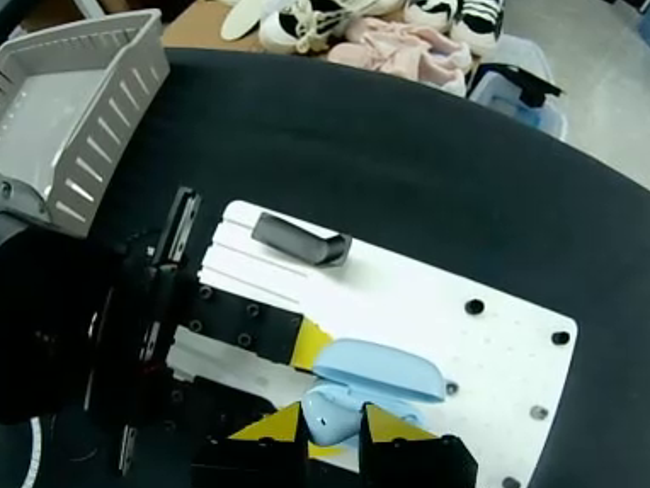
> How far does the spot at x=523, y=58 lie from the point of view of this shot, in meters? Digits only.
1.236
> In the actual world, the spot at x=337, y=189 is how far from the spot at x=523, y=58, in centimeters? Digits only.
148.8
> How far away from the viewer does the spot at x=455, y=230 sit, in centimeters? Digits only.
26.9
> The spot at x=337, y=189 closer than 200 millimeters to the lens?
No
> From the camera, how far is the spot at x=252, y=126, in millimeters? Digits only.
306
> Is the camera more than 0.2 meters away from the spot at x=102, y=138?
Yes
